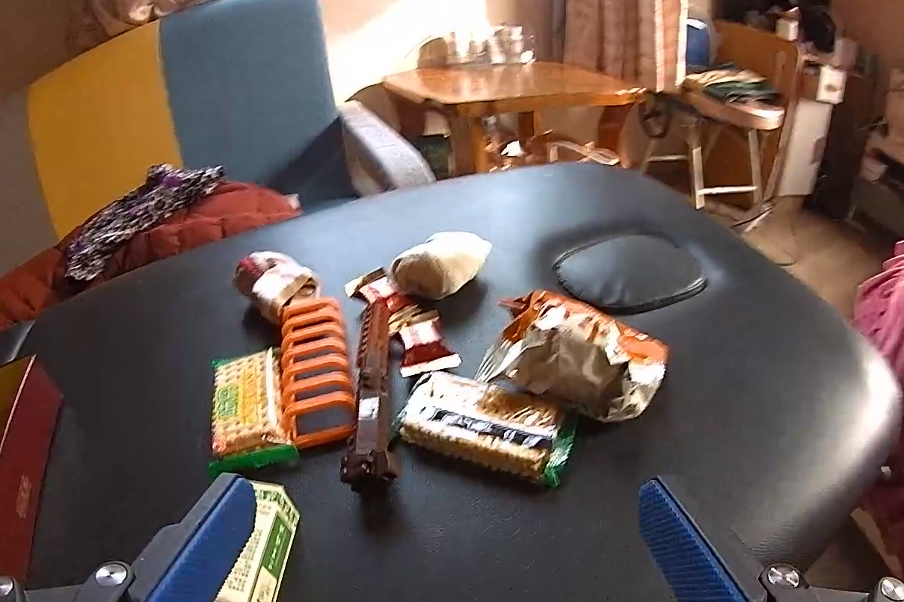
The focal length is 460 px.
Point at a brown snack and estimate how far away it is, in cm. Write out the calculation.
Pixel: (561, 348)
Opposite edges: (561, 400), (592, 308)
Size in the image = sqrt((592 - 561)^2 + (400 - 308)^2) = 97 px
True size: about 6.0 cm
Depth = focal length * true size / size in the image = 460 * 6.0 / 97 = 28.5 cm
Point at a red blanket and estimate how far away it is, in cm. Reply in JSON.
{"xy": [237, 207], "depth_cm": 66.7}
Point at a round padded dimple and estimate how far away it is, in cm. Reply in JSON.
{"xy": [619, 274], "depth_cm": 40.6}
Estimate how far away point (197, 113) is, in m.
0.818
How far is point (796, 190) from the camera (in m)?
1.471
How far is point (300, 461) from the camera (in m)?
0.277
